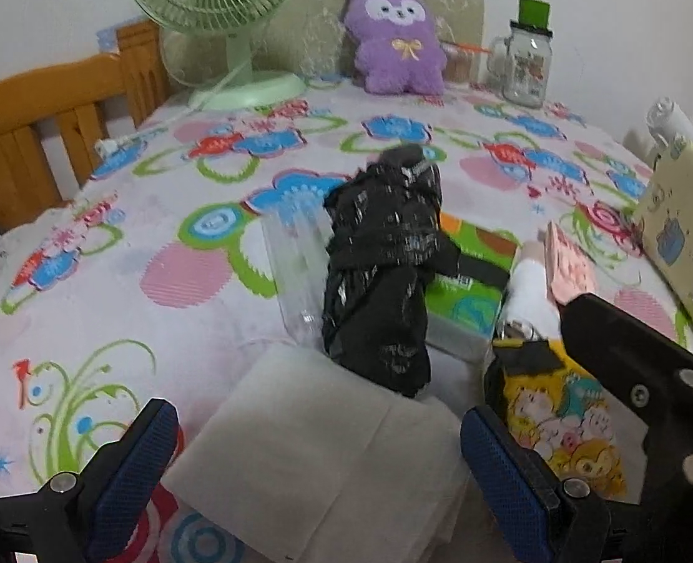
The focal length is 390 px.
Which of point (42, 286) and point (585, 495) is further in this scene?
point (42, 286)

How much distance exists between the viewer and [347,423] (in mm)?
122

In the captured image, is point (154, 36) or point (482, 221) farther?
point (154, 36)

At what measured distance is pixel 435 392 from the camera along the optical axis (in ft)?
0.52

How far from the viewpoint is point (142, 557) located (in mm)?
96

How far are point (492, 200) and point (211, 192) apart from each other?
22.2 cm

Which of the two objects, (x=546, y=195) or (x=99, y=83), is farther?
(x=99, y=83)

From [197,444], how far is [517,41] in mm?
651

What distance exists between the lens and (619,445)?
5.24 inches

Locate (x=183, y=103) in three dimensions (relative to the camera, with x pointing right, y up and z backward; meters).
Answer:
(-0.238, 0.270, -0.495)

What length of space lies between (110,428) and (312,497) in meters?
0.10

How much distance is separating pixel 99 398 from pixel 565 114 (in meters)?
0.72

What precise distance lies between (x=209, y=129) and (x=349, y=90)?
0.770 feet

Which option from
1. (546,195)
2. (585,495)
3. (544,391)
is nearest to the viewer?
(585,495)

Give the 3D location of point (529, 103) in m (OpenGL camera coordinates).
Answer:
(0.300, 0.289, -0.525)

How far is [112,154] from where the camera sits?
36.1 cm

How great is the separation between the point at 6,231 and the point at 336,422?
941 millimetres

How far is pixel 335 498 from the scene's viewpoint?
105 mm

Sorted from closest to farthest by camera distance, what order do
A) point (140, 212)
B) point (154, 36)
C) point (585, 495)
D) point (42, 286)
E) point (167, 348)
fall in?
point (585, 495) → point (167, 348) → point (42, 286) → point (140, 212) → point (154, 36)

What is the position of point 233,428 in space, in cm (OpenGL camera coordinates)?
(-3.8, -5.0, -12.0)

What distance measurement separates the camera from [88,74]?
480 millimetres

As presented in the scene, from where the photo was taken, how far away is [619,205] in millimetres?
303

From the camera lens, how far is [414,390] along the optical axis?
0.14 m
